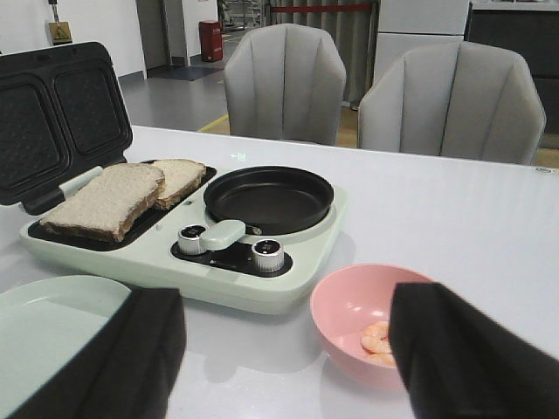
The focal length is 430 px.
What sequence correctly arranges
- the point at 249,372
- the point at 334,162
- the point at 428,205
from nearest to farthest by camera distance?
1. the point at 249,372
2. the point at 428,205
3. the point at 334,162

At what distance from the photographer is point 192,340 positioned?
1.394ft

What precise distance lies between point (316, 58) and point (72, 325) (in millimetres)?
1491

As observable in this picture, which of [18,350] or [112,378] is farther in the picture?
[18,350]

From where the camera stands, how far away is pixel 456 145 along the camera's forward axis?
125.3cm

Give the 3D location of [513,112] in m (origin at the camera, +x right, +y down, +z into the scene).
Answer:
(0.610, -0.226, 1.122)

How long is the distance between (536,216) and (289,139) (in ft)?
4.295

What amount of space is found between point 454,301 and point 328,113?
1.676m

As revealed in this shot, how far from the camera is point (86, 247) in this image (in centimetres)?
46.8

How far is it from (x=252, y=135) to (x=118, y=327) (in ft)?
5.805

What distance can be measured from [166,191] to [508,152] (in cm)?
95.3

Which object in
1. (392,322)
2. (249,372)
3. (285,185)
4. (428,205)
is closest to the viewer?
(392,322)

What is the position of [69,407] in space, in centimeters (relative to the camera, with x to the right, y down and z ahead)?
(-3.2, 3.2, 6.7)

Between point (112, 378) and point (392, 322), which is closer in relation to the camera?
point (112, 378)

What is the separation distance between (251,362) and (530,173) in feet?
2.129

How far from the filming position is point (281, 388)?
37.5 cm

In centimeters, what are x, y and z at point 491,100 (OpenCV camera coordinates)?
(58.2, -26.8, 117.9)

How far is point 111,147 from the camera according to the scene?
656 millimetres

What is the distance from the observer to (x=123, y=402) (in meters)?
0.070

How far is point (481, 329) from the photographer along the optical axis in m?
0.079

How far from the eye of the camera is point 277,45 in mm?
1768

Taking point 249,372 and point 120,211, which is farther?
point 120,211

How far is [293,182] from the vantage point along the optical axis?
0.600 meters
